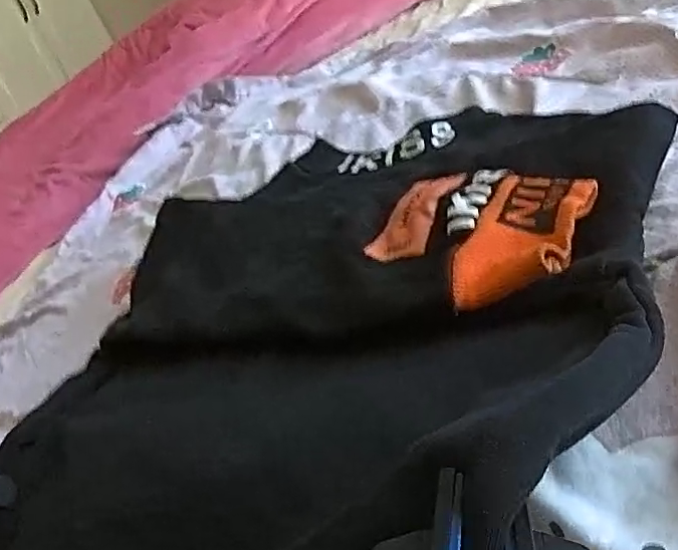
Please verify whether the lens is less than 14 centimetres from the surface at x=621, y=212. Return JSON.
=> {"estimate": false}
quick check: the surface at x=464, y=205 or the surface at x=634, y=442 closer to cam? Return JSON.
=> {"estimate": "surface at x=634, y=442"}
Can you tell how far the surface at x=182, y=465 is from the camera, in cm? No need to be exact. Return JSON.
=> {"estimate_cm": 28}
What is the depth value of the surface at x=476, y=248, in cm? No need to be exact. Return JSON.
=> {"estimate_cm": 28}
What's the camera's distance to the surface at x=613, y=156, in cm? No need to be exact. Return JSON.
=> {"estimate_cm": 30}
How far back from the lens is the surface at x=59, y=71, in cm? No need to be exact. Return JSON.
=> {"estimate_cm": 262}
